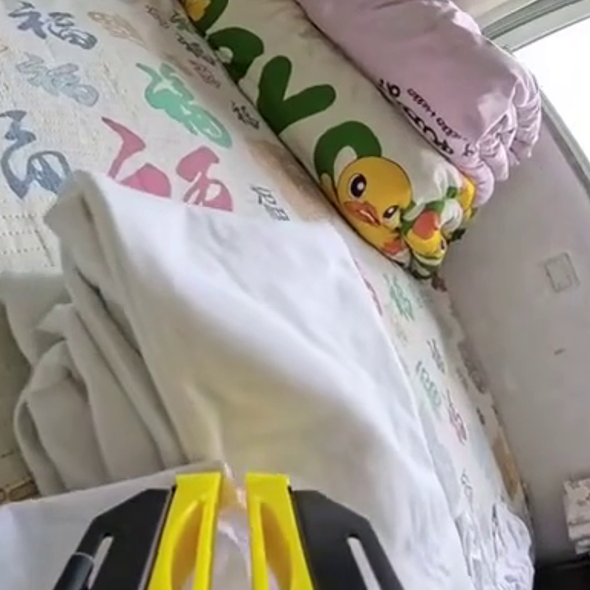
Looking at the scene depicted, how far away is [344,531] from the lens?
0.087 metres

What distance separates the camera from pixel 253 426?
5.91 inches

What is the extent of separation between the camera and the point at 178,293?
138 mm

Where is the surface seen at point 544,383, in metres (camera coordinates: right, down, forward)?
(0.630, 0.171, 0.991)

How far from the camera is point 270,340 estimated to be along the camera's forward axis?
157 millimetres

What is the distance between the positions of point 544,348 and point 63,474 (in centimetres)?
111.6

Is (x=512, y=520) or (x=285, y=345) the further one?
(x=512, y=520)

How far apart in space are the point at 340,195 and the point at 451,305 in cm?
56.3

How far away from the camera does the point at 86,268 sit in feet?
0.450

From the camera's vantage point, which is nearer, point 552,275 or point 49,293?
point 49,293

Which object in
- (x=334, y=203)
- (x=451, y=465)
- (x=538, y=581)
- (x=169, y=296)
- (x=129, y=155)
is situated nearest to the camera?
(x=169, y=296)

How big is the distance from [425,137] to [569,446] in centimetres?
82.0

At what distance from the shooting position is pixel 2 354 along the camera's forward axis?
0.514 feet

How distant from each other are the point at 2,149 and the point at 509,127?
0.665 m

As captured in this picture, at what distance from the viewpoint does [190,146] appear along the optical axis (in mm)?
410

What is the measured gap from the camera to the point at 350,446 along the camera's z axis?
0.167m

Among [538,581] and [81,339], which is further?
[538,581]

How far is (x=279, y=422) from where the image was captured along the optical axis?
0.154 m

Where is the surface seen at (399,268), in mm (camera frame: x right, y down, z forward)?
(196, -56, 838)

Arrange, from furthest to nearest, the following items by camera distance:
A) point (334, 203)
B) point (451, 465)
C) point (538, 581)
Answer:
1. point (538, 581)
2. point (334, 203)
3. point (451, 465)

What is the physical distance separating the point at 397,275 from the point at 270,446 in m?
0.680

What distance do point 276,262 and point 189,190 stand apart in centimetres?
18.5

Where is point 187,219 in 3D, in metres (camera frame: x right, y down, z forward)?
(-0.041, -0.031, 0.172)
